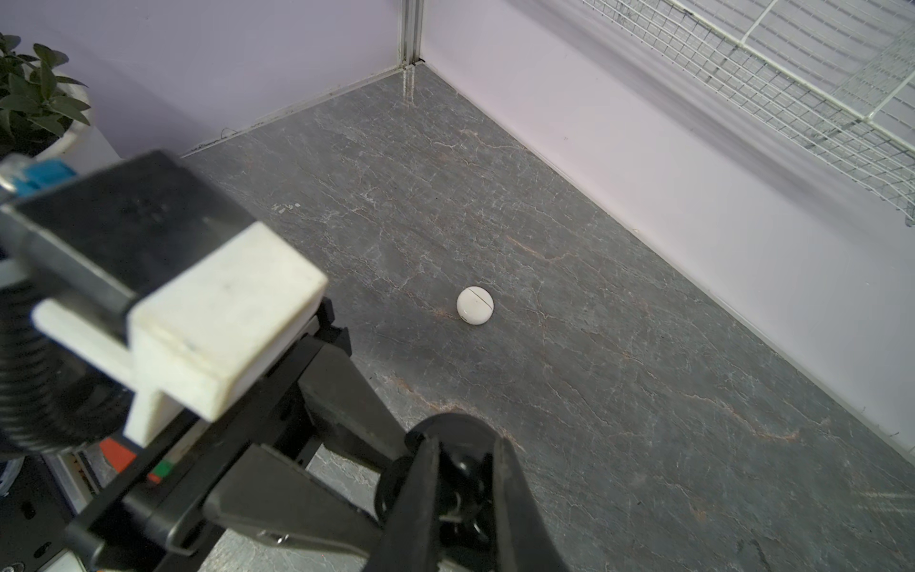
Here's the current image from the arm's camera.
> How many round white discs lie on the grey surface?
Just one.
> Quick check: width of the thing at [475, 306]?
about 50 mm
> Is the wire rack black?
No, it's white.
> Give an estimate of the distance between the table at [644, 347] and the thing at [475, 306].
about 259 mm
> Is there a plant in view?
Yes, there is a leafy green plant at the upper left.
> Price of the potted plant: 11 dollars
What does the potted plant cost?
The potted plant costs 11 dollars.
